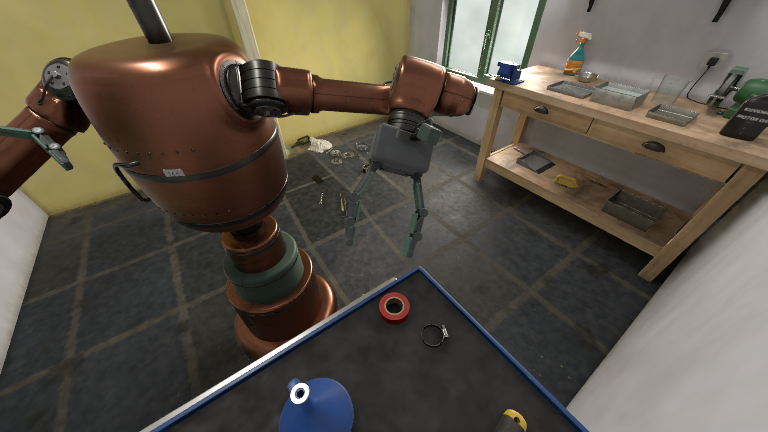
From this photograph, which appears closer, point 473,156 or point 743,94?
point 743,94

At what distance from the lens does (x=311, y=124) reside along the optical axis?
126.27 inches

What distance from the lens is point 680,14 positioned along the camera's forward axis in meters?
1.585

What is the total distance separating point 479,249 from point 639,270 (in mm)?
1009

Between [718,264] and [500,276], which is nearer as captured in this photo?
[718,264]

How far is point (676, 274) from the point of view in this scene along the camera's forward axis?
61.41 inches

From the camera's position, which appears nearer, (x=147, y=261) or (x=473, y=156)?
(x=147, y=261)

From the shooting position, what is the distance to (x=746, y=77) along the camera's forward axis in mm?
1487

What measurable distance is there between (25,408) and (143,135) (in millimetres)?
1698

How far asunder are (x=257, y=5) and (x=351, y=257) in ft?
7.484

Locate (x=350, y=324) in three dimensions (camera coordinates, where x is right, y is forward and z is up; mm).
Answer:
(-67, 555, -217)

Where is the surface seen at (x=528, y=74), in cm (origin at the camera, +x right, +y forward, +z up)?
(109.2, 209.4, 106.9)

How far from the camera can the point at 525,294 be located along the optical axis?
1686 mm

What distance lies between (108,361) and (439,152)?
9.628 feet

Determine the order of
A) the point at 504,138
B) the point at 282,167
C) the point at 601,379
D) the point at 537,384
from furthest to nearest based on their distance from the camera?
the point at 504,138, the point at 601,379, the point at 282,167, the point at 537,384

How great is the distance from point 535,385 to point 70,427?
191.7 centimetres

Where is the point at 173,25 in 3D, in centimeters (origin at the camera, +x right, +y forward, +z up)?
(-161.4, 212.5, 146.1)

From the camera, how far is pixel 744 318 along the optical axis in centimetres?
50.9

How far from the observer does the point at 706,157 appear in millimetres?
1335

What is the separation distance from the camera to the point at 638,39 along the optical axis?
1762 millimetres

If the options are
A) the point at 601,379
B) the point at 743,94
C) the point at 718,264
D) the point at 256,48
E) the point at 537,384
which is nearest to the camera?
the point at 537,384

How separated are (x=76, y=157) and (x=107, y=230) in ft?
2.136

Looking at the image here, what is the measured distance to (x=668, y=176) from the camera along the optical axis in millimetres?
1905
